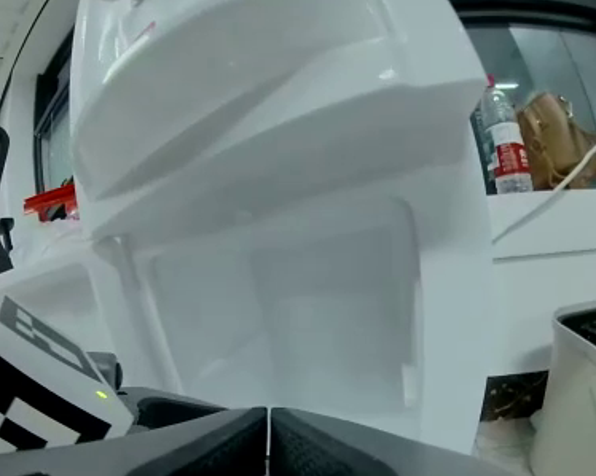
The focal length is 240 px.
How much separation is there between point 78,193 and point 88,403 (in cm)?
19.6

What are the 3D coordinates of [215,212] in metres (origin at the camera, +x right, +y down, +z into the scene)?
(-0.058, -0.020, 0.170)

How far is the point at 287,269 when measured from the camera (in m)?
0.330

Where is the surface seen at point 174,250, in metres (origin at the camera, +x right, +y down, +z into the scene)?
(-0.106, 0.008, 0.194)

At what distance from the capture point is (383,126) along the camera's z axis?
4.48 inches

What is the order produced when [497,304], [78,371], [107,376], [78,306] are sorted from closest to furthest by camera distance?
[78,371] < [107,376] < [78,306] < [497,304]

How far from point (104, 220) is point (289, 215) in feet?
0.461

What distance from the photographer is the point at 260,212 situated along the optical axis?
0.519 ft

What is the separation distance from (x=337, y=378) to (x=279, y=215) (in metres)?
0.278

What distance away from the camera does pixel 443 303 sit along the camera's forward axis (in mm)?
118

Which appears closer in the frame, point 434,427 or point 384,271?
point 434,427

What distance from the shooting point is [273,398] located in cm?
34.5

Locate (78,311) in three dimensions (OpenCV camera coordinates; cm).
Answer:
(-24.8, 7.0, 20.1)

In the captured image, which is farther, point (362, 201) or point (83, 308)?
point (83, 308)

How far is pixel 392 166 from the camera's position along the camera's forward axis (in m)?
0.124

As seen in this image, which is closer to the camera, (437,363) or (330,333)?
(437,363)

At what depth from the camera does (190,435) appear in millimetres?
59

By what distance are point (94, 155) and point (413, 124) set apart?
19.3 centimetres

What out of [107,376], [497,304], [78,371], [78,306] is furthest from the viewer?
[497,304]

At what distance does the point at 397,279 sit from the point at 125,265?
11.79 inches

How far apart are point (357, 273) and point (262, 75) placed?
0.245 meters

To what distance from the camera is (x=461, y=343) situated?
0.372 ft

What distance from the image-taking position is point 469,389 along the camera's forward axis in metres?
0.110
